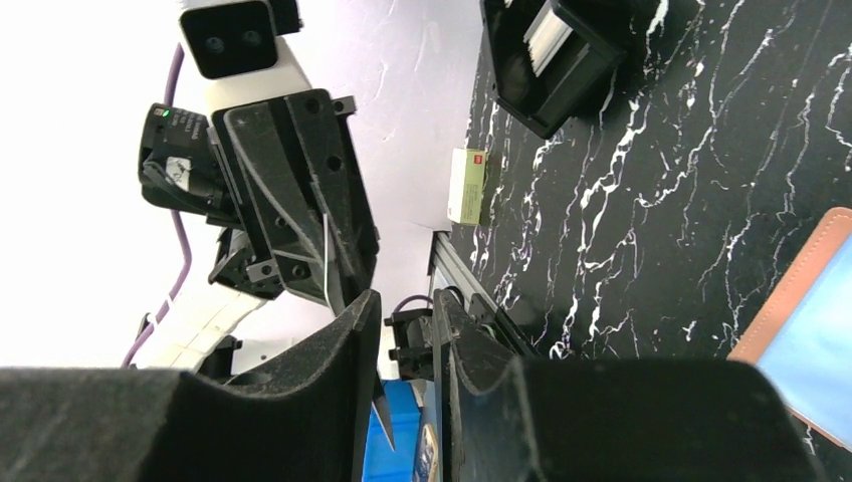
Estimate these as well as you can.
Is the separation between the card holder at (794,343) and the tool tip below 20 inches? Format: JSON

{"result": true}

